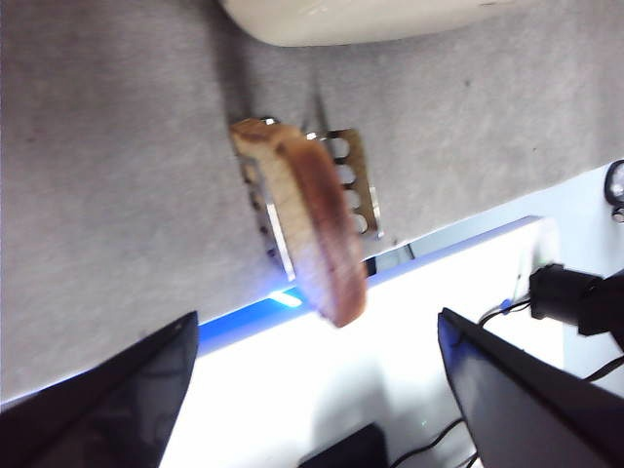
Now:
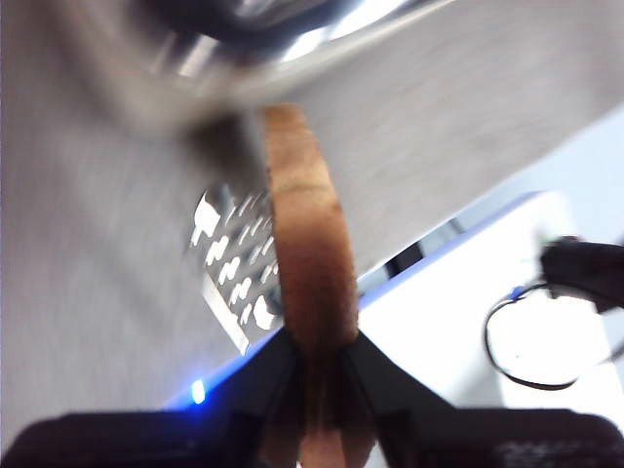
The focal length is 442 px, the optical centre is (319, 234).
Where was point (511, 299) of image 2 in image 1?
[501, 310]
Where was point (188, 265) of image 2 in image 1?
[234, 190]
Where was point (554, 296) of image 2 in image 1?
[538, 316]
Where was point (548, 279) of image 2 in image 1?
[533, 297]
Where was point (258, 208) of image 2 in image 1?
hidden
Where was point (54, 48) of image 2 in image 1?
out of view
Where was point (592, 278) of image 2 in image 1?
[581, 301]
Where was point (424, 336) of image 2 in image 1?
[424, 326]
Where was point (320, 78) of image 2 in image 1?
[398, 43]
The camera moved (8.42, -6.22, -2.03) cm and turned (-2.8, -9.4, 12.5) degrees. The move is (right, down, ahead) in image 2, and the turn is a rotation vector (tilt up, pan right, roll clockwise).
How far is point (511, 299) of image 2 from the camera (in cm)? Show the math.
Match in image 1: (501, 310)
Lens distortion: small
Without the rotation = (501, 310) rotated by (2.8, 9.4, -12.5) degrees = (602, 241)
Shift in x = 602 - 511 = 91 px
Pixels from centre = 602 - 319 = 283 px
Depth = (focal length × move right - pixels from centre × move ahead) / shift = (442 × 8.42 - 283 × (-2.03)) / 91 = (3721.64 - (-574.49)) / 91 = 4296.13 / 91 = 47.2 cm
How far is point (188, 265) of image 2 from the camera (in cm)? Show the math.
Match in image 1: (234, 190)
Lens distortion: small
Without the rotation = (234, 190) rotated by (2.8, 9.4, -12.5) degrees = (297, 181)
Shift in x = 297 - 188 = 109 px
Pixels from centre = 297 - 319 = -22 px
Depth = (focal length × move right - pixels from centre × move ahead) / shift = (442 × 8.42 - (-22) × (-2.03)) / 109 = (3721.64 - 44.66) / 109 = 3676.98 / 109 = 33.7 cm
